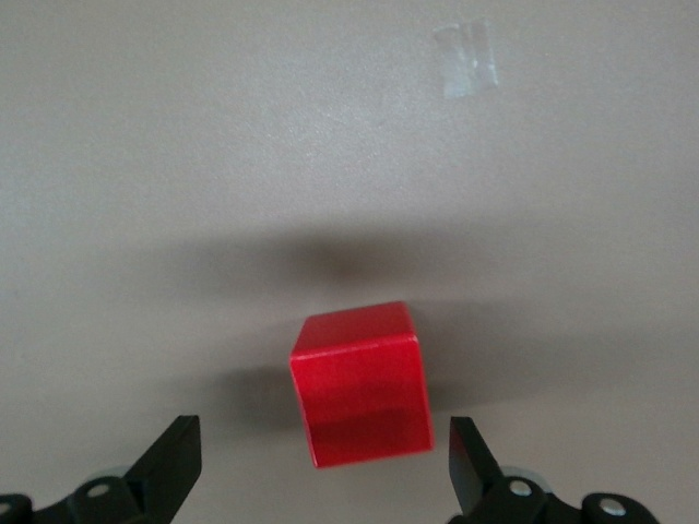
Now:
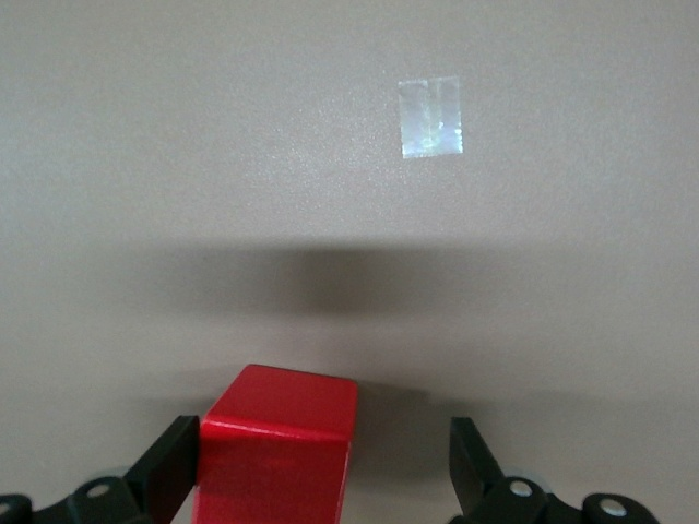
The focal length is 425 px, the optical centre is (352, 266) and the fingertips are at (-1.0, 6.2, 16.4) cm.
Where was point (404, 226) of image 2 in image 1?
[454, 161]
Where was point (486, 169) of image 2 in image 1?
[521, 98]
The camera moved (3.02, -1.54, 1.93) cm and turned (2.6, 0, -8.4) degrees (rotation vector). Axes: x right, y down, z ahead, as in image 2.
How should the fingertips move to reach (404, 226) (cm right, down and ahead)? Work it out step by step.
Match in image 1: (454, 161)
Lens distortion: small
With the camera's turn undone = (454, 161) rotated by (-2.6, 0, 8.4) degrees = (466, 197)
Parallax in x = 466 - 404 = 62 px
Pixels from centre = 466 - 352 = 114 px
Depth = (focal length * move right - pixels from centre * move ahead) / parallax = (425 * 3.02 - 114 * 1.93) / 62 = (1283.5 - 220.02) / 62 = 1063.48 / 62 = 17.2 cm
Right of the camera = (x - centre x) * depth / focal length = (404 - 352) * 17.2 / 425 = 2.1 cm
Down from the camera = (y - centre y) * depth / focal length = (226 - 266) * 17.2 / 425 = -1.6 cm
From the fingertips = (right, down, depth) - fingertips = (2.1, -1.6, 17.2) - (-1.0, 6.2, 16.4) = (3.1, -7.8, 0.8) cm
Would closing now pinch that exact spot? no
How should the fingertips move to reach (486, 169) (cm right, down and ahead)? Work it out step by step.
Match in image 1: (521, 98)
Lens distortion: small
With the camera's turn undone = (521, 98) rotated by (-2.6, 0, 8.4) degrees = (539, 146)
Parallax in x = 539 - 486 = 53 px
Pixels from centre = 539 - 352 = 187 px
Depth = (focal length * move right - pixels from centre * move ahead) / parallax = (425 * 3.02 - 187 * 1.93) / 53 = (1283.5 - 360.91) / 53 = 922.59 / 53 = 17.4 cm
Right of the camera = (x - centre x) * depth / focal length = (486 - 352) * 17.4 / 425 = 5.5 cm
Down from the camera = (y - centre y) * depth / focal length = (169 - 266) * 17.4 / 425 = -4.0 cm
From the fingertips = (right, down, depth) - fingertips = (5.5, -4.0, 17.4) - (-1.0, 6.2, 16.4) = (6.5, -10.2, 1.0) cm
Would closing now pinch that exact spot? no
